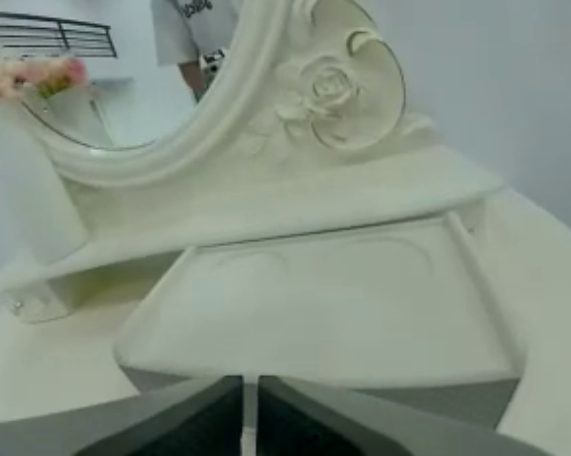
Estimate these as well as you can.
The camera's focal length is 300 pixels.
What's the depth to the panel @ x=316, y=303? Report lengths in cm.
Approx. 19.0 cm
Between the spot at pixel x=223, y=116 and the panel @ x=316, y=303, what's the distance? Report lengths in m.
Approx. 0.249 m
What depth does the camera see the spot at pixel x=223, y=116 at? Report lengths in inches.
Approx. 13.2 in
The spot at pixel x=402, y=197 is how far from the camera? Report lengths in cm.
Approx. 25.7 cm
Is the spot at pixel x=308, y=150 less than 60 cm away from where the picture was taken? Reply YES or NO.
YES
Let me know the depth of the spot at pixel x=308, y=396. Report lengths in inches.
Approx. 3.4 in
